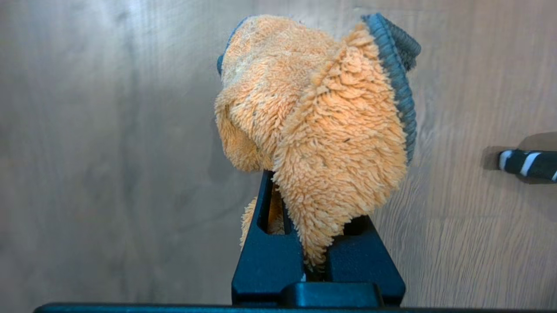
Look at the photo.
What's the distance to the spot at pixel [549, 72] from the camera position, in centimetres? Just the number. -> 41.5
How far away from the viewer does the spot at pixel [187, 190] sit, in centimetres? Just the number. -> 38.3
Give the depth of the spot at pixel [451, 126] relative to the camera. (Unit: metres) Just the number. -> 0.410
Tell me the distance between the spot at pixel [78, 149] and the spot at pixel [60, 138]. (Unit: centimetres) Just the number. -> 2.6
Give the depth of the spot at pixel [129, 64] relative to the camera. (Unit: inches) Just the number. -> 13.8
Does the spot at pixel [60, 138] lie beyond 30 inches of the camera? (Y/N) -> N
